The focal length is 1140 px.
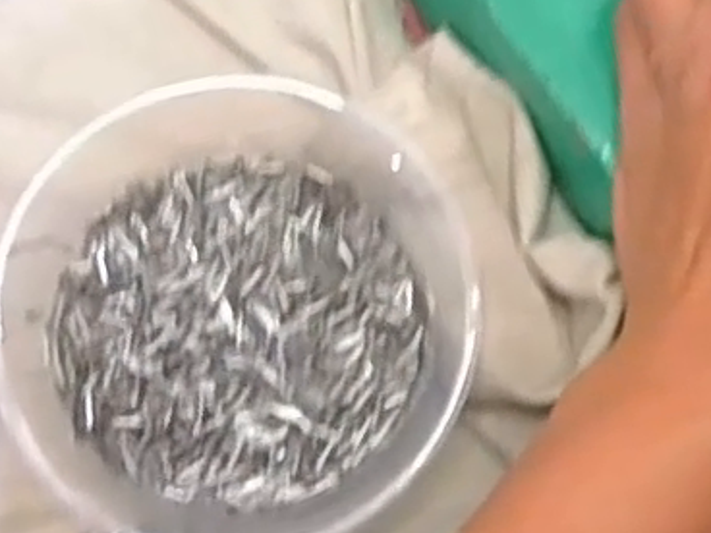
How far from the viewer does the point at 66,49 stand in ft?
1.163

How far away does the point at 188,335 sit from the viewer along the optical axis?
0.299m

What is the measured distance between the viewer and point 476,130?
1.050 ft

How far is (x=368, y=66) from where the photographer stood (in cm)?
33.3

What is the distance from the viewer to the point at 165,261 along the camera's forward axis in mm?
306

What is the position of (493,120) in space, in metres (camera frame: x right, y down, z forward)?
(0.039, -0.041, 0.319)

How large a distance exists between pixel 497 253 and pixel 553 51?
5.5cm

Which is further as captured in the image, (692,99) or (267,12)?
(267,12)

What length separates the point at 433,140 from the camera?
0.297m

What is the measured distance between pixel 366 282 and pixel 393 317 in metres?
0.012

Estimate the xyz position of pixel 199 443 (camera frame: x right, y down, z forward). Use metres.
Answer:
(-0.040, 0.045, 0.290)

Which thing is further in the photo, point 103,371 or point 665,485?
point 103,371

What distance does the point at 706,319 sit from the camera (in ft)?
0.750

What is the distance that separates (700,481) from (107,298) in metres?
0.160

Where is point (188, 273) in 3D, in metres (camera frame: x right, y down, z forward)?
(-0.045, 0.002, 0.305)

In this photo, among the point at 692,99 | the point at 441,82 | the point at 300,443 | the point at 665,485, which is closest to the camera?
the point at 665,485

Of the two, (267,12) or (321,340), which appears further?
(267,12)

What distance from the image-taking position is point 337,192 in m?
0.318

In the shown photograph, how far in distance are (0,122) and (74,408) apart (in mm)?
104

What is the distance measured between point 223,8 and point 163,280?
99mm

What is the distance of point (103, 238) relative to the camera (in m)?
0.309

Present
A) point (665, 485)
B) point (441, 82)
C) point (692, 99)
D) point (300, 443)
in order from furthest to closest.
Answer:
point (441, 82), point (300, 443), point (692, 99), point (665, 485)

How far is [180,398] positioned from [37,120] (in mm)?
110
